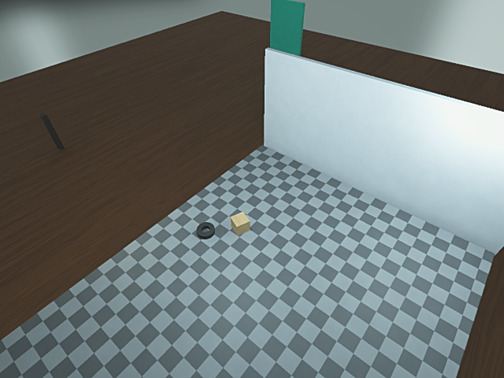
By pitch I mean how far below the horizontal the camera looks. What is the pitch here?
approx. 44°
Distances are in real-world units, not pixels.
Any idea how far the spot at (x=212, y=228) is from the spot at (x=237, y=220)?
approx. 4.1 inches
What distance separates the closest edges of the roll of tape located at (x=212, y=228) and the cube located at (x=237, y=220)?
approx. 2.6 inches
